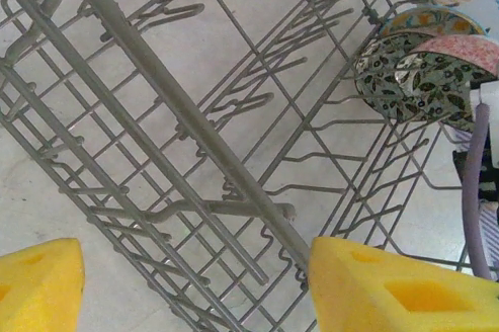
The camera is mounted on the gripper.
**Question:** In a straight line, how far is the held bowl near (411, 79) from the fingertips?
[a] 252 millimetres [b] 415 millimetres
**Answer:** [b] 415 millimetres

